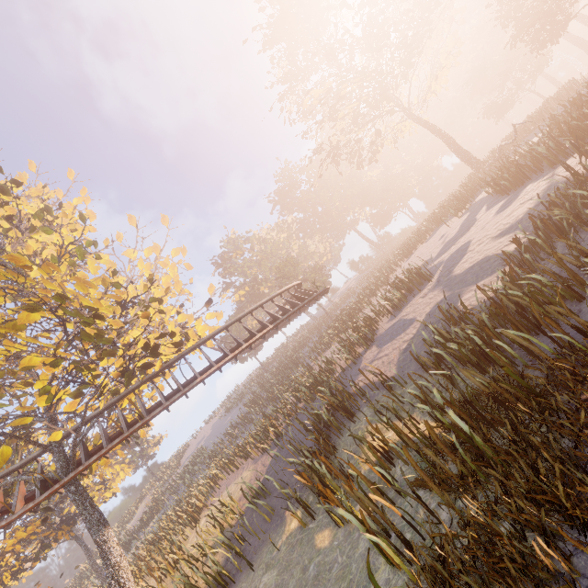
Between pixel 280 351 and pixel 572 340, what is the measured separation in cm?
6261

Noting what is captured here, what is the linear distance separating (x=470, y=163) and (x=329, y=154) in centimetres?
1303

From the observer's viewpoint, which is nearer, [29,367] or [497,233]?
[29,367]

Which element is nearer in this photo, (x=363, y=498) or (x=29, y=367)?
(x=363, y=498)

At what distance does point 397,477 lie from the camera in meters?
6.45

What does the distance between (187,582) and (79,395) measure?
7509 millimetres

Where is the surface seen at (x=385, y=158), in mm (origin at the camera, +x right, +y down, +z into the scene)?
(21630, -32064, 69562)

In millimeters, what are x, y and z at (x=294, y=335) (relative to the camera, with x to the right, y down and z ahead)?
(111, 10069, 70812)

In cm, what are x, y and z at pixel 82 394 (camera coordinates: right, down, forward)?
(-785, 373, 1090)

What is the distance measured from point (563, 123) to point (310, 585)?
2077 cm

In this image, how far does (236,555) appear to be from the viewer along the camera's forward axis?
9883 millimetres

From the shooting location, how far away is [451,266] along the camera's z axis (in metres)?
14.2

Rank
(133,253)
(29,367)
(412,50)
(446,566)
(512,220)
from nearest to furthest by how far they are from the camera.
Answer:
(446,566), (29,367), (512,220), (133,253), (412,50)

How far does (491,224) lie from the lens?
46.6ft

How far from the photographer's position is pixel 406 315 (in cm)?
1429

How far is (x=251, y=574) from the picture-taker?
8.35m

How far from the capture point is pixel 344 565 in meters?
5.46

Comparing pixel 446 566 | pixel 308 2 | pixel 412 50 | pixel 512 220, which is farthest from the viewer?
pixel 308 2

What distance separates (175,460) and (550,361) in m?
59.2

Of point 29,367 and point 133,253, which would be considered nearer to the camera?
point 29,367

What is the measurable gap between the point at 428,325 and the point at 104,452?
13278 mm

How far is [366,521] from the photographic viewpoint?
14.3 ft

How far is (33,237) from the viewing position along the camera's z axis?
14.5 metres
